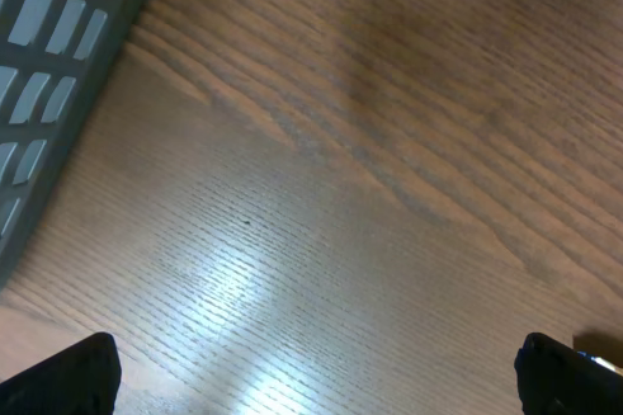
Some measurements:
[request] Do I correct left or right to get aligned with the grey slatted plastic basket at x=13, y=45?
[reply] It's left for the grey slatted plastic basket at x=13, y=45.
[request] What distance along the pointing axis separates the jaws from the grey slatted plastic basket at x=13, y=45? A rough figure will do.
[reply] 9 cm more.
